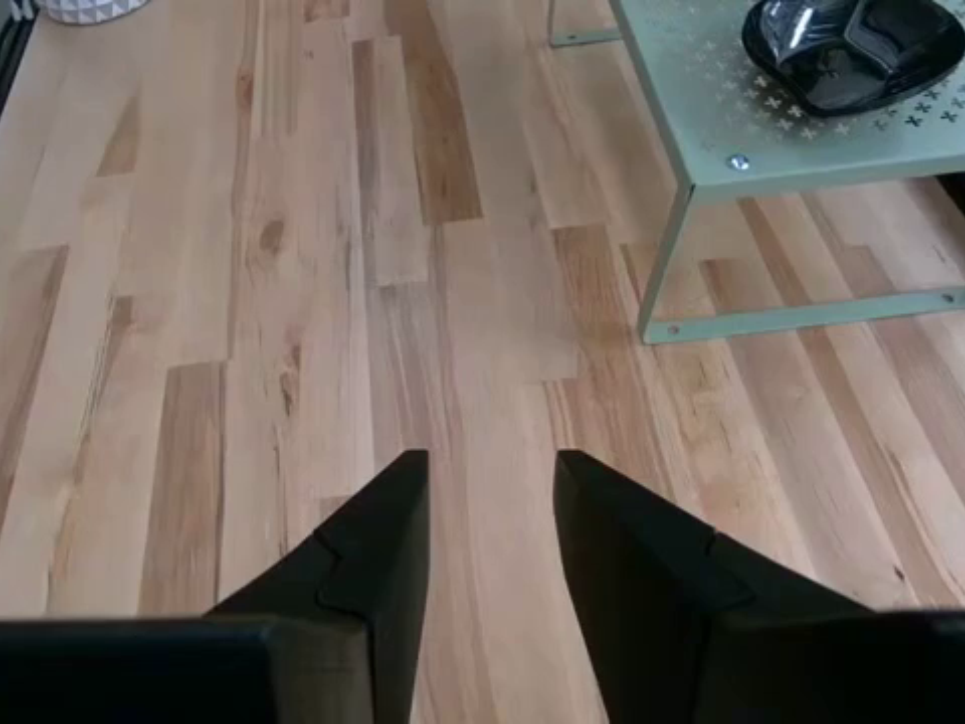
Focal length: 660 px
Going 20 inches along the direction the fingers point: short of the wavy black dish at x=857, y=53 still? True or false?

False

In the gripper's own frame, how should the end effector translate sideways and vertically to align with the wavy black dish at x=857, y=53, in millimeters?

Move 175 millimeters to the right and 83 millimeters up.

